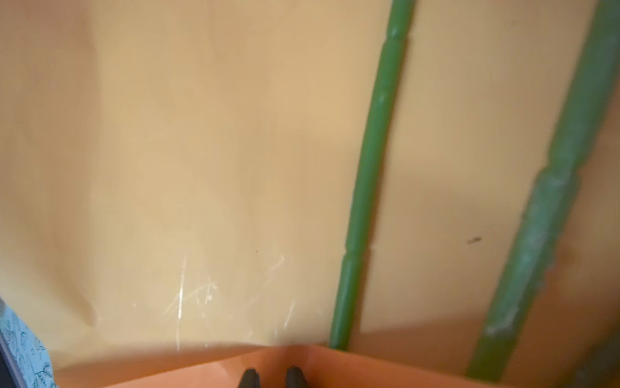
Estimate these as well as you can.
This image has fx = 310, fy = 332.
The estimated distance from the surface at (509, 86) to the surface at (317, 14) is 4.8 centimetres.
The estimated distance from the surface at (211, 297) to the surface at (110, 25) is 10.4 centimetres.
The estimated distance from the surface at (511, 292) to the surface at (227, 140) is 8.1 centimetres.
The surface at (511, 292) lies at roughly 6.8 centimetres from the camera.
